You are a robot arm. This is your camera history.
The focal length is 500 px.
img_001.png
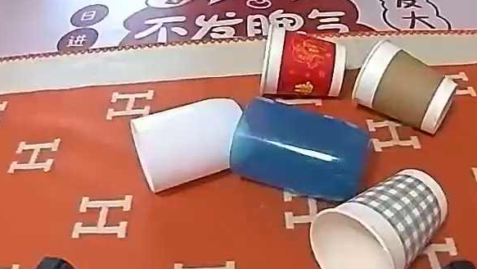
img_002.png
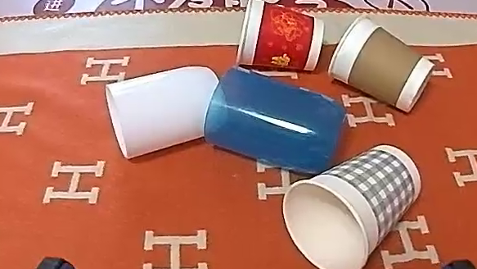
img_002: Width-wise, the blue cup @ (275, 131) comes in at 0.066 meters.
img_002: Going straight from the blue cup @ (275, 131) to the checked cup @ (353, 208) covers 0.106 meters.
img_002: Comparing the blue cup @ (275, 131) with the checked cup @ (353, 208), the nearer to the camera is the checked cup.
